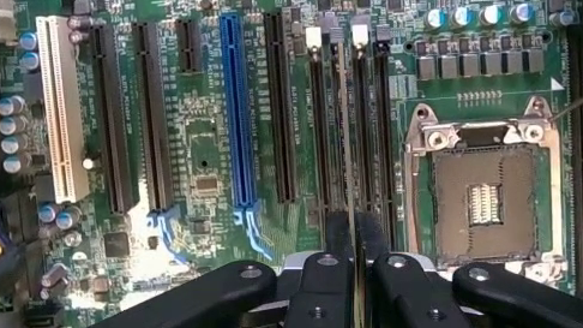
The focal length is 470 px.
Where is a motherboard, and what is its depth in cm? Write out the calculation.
Pixel: (232, 85)
Edges: (24, 112), (575, 69)
Apparent size = √((575 - 24)² + (112 - 69)²) = 553 px
True size ≈ 27.0 cm
Distance = focal length × true size / apparent size = 470 × 27.0 / 553 = 22.9 cm
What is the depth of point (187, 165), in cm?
23.3
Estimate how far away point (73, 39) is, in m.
0.216
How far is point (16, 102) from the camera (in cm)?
22.4
